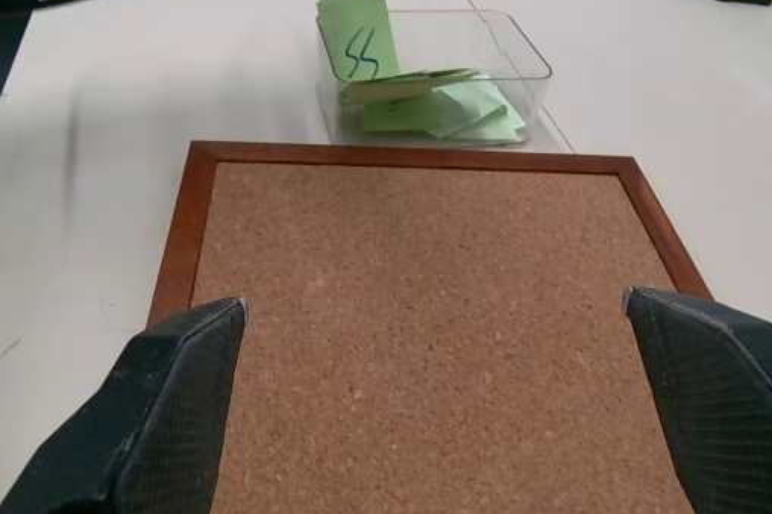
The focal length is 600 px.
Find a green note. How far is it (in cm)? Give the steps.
Pixel: (352, 18)
Endpoints: (324, 42), (390, 28)
Size in the image = √((390 − 324)² + (42 − 28)²) = 67 px
True size ≈ 4.9 cm
Distance from the camera = focal length × true size ÷ size in the image = 600 × 4.9 ÷ 67 = 43.9 cm
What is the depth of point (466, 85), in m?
0.389
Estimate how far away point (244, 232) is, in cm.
32.4
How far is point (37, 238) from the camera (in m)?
0.319
